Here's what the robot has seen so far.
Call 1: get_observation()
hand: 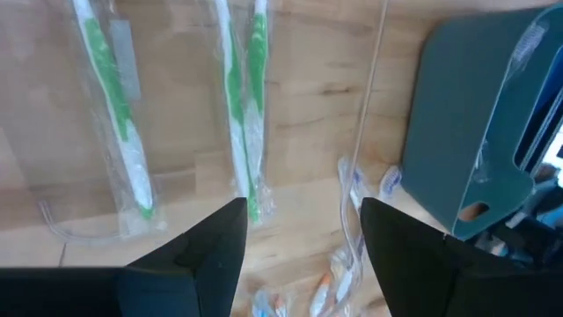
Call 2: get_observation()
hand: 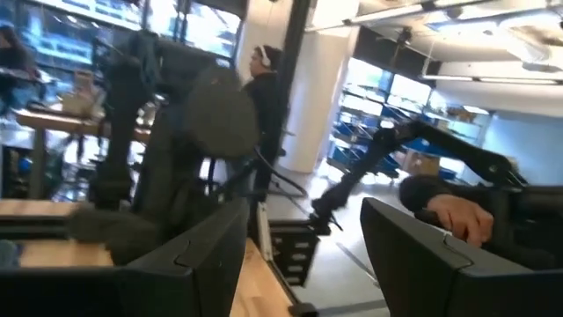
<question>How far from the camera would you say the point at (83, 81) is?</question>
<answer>roughly 207.9 centimeters</answer>
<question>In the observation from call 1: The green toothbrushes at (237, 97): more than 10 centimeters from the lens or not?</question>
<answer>yes</answer>
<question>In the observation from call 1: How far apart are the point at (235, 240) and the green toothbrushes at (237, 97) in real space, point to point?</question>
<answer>roughly 12.6 centimeters</answer>
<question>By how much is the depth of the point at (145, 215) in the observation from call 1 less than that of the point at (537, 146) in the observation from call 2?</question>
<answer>393.4 centimeters</answer>
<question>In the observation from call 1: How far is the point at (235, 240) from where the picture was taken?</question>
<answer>roughly 8.4 centimeters</answer>
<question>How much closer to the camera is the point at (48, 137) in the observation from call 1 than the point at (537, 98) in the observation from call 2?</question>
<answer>399.3 centimeters</answer>
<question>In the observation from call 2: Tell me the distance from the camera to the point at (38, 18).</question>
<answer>roughly 315.5 centimeters</answer>
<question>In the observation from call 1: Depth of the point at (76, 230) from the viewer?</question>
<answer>roughly 17.9 centimeters</answer>
